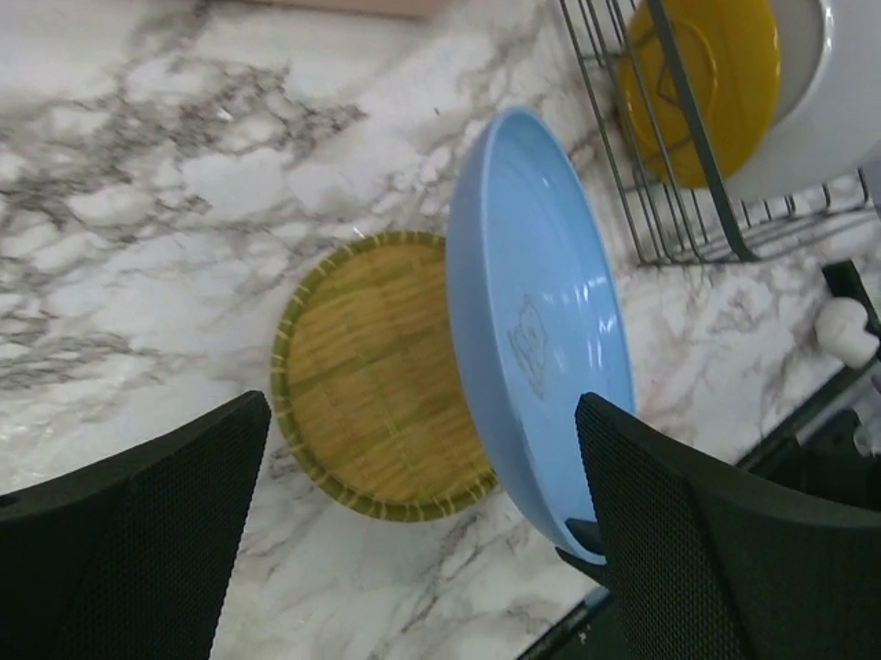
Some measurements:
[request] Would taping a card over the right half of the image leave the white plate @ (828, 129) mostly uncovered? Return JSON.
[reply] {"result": "no"}
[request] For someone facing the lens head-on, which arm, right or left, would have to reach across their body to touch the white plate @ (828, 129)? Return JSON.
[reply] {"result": "right"}
